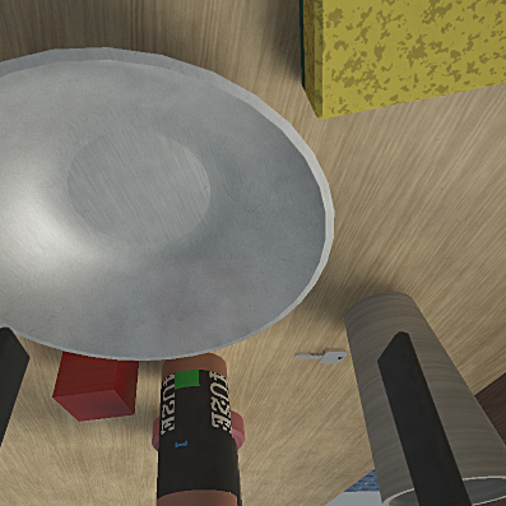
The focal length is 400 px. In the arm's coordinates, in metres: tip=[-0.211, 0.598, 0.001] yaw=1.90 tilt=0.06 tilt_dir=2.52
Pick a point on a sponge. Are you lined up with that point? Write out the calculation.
Sponge: at (445, 22)
Going straight down, the gripper lands at: (198, 171)
Error right in the picture ≈ 0.071 m
Error up in the picture ≈ 0.067 m
Picture right, in the arm's axes = (cos(yaw), sin(yaw)) = (cos(1.90), sin(1.90)) = (-0.323, 0.946)
Picture up, in the arm's axes = (-sin(yaw), cos(yaw)) = (-0.946, -0.323)
Move = error right × picture right + error up × picture up = 0.071 × (-0.323, 0.946) + 0.067 × (-0.946, -0.323) = (-0.086, 0.046) m
Target = tip + move = (-0.211, 0.598) + (-0.086, 0.046) = (-0.297, 0.644) m
Distance to move = √((-0.086)² + 0.046²) = 0.098 m
Lined up (within 0.02 m)? 0.098 ≥ 0.02, so no
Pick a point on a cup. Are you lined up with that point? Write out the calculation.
Cup: at (449, 397)
Going straight down, the gripper lands at: (198, 171)
Error right in the picture ≈ 0.123 m
Error up in the picture ≈ -0.088 m
Picture right, in the arm's axes = (cos(yaw), sin(yaw)) = (cos(1.90), sin(1.90)) = (-0.323, 0.946)
Picture up, in the arm's axes = (-sin(yaw), cos(yaw)) = (-0.946, -0.323)
Move = error right × picture right + error up × picture up = 0.123 × (-0.323, 0.946) + (-0.088) × (-0.946, -0.323) = (0.044, 0.145) m
Target = tip + move = (-0.211, 0.598) + (0.044, 0.145) = (-0.167, 0.743) m
Distance to move = √(0.044² + 0.145²) = 0.152 m
Lined up (within 0.02 m)? 0.152 ≥ 0.02, so no
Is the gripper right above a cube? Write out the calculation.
Cube: at (96, 386)
Going straight down, the gripper lands at: (198, 171)
Error right in the picture ≈ -0.065 m
Error up in the picture ≈ -0.136 m
Picture right, in the arm's axes = (cos(yaw), sin(yaw)) = (cos(1.90), sin(1.90)) = (-0.323, 0.946)
Picture up, in the arm's axes = (-sin(yaw), cos(yaw)) = (-0.946, -0.323)
Move = error right × picture right + error up × picture up = -0.065 × (-0.323, 0.946) + (-0.136) × (-0.946, -0.323) = (0.150, -0.018) m
Target = tip + move = (-0.211, 0.598) + (0.150, -0.018) = (-0.061, 0.580) m
Distance to move = √(0.150² + (-0.018)²) = 0.151 m
Lined up (within 0.02 m)? 0.151 ≥ 0.02, so no
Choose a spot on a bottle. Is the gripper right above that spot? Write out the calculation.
Bottle: at (195, 463)
Going straight down, the gripper lands at: (198, 171)
Error right in the picture ≈ -0.004 m
Error up in the picture ≈ -0.159 m
Picture right, in the arm's axes = (cos(yaw), sin(yaw)) = (cos(1.90), sin(1.90)) = (-0.323, 0.946)
Picture up, in the arm's axes = (-sin(yaw), cos(yaw)) = (-0.946, -0.323)
Move = error right × picture right + error up × picture up = -0.004 × (-0.323, 0.946) + (-0.159) × (-0.946, -0.323) = (0.152, 0.048) m
Target = tip + move = (-0.211, 0.598) + (0.152, 0.048) = (-0.059, 0.646) m
Distance to move = √(0.152² + 0.048²) = 0.159 m
Lined up (within 0.02 m)? 0.159 ≥ 0.02, so no
